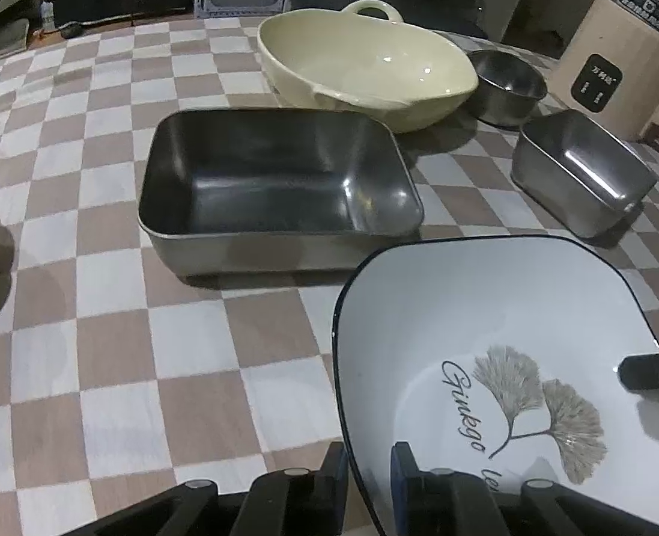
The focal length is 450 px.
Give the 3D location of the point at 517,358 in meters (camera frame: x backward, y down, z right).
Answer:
(-0.211, 0.044, 0.096)

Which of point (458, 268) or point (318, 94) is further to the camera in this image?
point (318, 94)

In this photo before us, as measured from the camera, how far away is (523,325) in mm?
217

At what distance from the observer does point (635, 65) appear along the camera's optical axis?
1.282 feet

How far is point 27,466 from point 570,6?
3258 mm

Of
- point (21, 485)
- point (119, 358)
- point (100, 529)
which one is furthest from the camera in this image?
point (119, 358)

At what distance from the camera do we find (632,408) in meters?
0.187

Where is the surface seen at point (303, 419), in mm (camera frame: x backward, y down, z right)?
(-187, 65, -12)

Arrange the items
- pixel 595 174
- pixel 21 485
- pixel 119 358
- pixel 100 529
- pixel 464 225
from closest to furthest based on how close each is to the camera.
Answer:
pixel 100 529 → pixel 21 485 → pixel 119 358 → pixel 464 225 → pixel 595 174

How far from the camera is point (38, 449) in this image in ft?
0.510

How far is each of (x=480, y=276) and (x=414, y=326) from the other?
1.73 inches

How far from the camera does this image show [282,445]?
17.8 cm

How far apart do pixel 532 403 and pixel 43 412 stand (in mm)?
235

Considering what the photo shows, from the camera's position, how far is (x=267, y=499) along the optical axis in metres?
0.082

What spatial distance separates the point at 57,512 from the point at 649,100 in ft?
2.125

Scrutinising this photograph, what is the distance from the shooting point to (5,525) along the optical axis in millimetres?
130

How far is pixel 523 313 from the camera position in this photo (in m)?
0.218

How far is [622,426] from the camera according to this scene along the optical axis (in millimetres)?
184

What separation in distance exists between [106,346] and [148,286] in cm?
3.9

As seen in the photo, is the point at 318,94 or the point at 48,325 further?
the point at 318,94

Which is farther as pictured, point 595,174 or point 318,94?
point 595,174

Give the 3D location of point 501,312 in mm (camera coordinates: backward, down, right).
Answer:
(-216, 21, 87)

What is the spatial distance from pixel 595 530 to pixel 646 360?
16.6 cm
